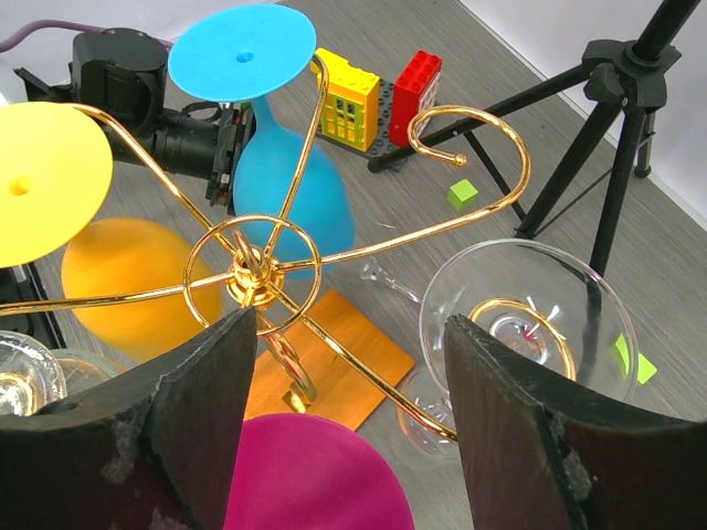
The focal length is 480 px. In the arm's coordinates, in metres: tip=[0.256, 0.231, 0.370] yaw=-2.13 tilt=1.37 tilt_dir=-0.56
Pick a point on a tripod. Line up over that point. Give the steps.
Tripod: pixel (621, 69)
Spot straight below the gripper: (344, 455)
Error right in the image ≈ 0.184 m
Error up in the image ≈ 0.217 m
Image right, in the arm's axes = (cos(yaw), sin(yaw)) = (cos(-2.13), sin(-2.13)) = (-0.531, -0.848)
Image up, in the arm's axes = (-sin(yaw), cos(yaw)) = (0.848, -0.531)
Move = error right * image right + error up * image up = 0.184 * (-0.531, -0.848) + 0.217 * (0.848, -0.531) = (0.086, -0.271) m
Goal = tip + move = (0.256, 0.231) + (0.086, -0.271) = (0.342, -0.040) m
Distance to move = sqrt(0.086^2 + (-0.271)^2) = 0.284 m
Lined up before moving (within 0.02 m)? 0.284 >= 0.02, so no
